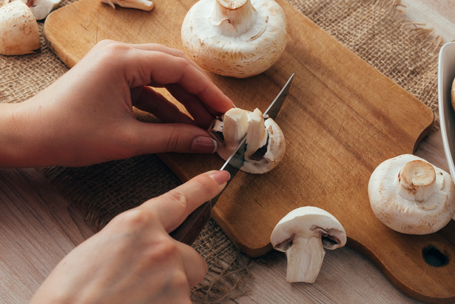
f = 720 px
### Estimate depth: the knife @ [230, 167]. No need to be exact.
20 in

